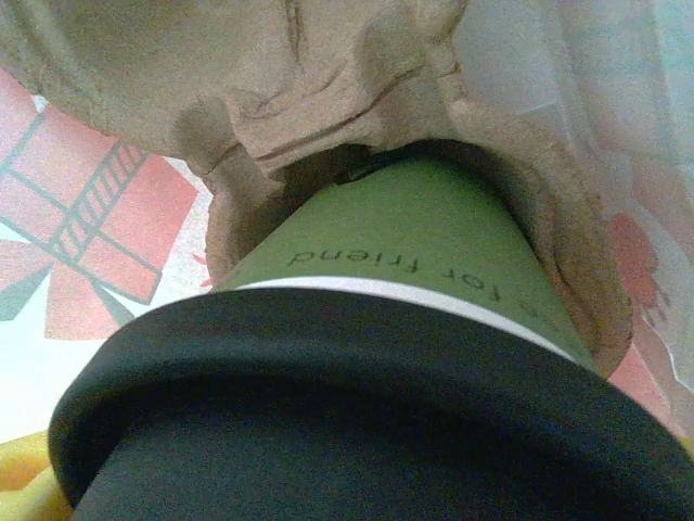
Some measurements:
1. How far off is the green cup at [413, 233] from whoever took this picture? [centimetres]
Approximately 7.4 centimetres.
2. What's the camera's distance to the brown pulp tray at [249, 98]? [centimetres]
11.3 centimetres, roughly.
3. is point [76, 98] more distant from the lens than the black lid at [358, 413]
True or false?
true
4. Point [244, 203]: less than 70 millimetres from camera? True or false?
false
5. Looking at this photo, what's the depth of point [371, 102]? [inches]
Its depth is about 4.0 inches.
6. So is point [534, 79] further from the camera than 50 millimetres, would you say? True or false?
true
